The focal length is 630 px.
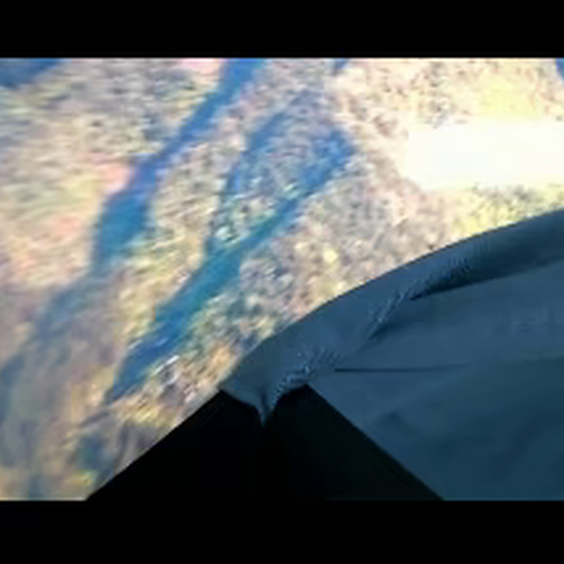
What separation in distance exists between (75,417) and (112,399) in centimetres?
3.0

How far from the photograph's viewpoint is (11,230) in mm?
447

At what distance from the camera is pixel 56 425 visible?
443mm

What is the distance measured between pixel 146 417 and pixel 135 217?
140mm

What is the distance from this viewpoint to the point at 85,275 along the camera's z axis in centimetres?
44.3

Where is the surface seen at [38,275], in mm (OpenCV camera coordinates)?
(-173, -5, 445)

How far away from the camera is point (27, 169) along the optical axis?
44.9 centimetres

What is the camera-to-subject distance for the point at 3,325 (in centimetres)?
44.5

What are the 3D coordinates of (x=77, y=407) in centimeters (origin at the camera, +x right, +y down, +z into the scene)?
(-14.4, 8.9, 44.2)

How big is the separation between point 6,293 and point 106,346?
3.25 inches

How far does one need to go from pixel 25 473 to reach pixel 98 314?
0.125 meters

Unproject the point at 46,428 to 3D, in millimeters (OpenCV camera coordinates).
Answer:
(-167, 104, 443)

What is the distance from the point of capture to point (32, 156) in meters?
0.449

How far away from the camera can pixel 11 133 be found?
0.451m

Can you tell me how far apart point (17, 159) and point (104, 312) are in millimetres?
128

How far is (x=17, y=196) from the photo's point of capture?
1.471 feet

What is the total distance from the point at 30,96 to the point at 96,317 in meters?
0.168

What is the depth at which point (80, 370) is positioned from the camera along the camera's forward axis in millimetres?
442
